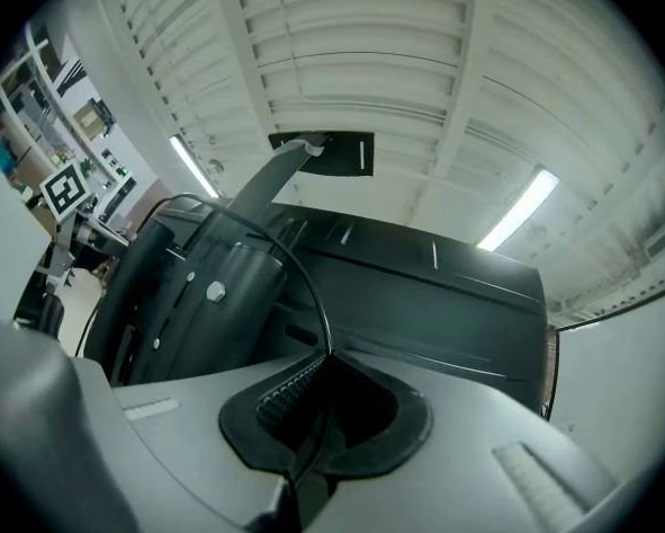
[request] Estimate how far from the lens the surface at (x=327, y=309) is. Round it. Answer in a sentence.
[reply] The estimated depth of the surface at (x=327, y=309) from the camera is 22 cm.
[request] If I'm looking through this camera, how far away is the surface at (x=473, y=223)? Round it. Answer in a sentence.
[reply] The range from the camera to the surface at (x=473, y=223) is 137 cm.
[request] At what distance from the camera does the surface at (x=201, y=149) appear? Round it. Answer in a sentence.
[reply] The surface at (x=201, y=149) has a depth from the camera of 168 cm.
